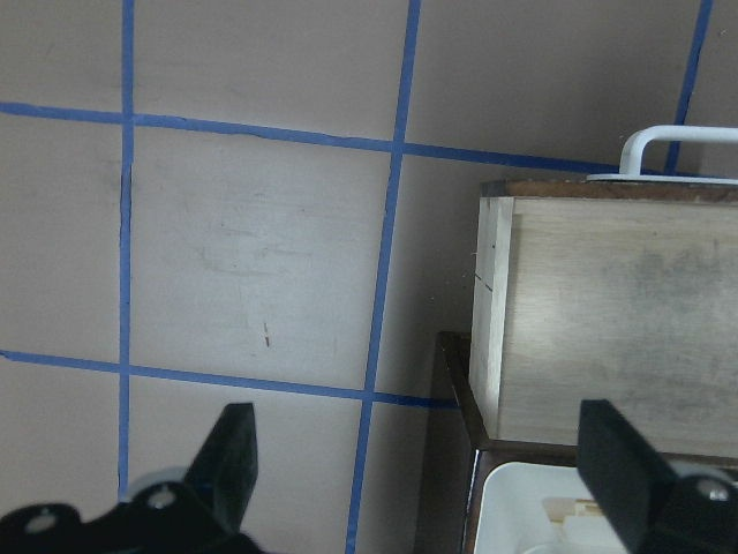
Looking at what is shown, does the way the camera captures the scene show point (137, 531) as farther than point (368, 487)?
No

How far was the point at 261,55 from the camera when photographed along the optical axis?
460 mm

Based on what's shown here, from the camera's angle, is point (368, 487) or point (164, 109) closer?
point (164, 109)

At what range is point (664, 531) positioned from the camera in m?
0.08

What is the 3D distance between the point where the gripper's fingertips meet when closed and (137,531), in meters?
0.09

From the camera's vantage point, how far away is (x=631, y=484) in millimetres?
112

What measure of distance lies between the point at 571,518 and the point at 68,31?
1.753ft

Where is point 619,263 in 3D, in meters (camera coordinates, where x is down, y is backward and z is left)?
(-0.007, -0.352, -0.158)

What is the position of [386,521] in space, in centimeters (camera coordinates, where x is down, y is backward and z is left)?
(25.2, -55.2, -0.9)

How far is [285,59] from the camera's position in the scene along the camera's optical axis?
1.510 feet

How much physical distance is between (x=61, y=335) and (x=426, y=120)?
39.8cm

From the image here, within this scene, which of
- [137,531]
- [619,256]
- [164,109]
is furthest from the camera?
[164,109]

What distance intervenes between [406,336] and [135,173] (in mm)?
287

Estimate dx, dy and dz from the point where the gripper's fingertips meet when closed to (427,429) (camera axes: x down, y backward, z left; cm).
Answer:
(11.2, -36.5, -3.6)

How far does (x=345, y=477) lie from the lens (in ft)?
1.78

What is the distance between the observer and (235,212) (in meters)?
0.49

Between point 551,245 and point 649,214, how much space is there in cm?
6.8

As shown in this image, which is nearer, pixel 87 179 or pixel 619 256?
pixel 619 256

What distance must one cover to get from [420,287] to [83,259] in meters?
0.31

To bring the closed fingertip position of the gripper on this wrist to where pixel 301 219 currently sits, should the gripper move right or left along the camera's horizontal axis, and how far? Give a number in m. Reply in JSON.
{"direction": "left", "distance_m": 0.081}

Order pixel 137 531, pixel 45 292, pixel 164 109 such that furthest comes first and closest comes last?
pixel 45 292 > pixel 164 109 > pixel 137 531

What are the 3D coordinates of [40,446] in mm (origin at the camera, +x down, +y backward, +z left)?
(173, -542, 341)

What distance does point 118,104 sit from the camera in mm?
470

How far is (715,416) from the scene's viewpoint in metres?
0.38

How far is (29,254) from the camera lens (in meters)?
0.50

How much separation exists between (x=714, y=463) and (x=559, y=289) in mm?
168

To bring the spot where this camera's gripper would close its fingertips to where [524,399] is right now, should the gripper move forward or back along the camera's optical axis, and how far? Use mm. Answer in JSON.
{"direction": "forward", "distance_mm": 186}
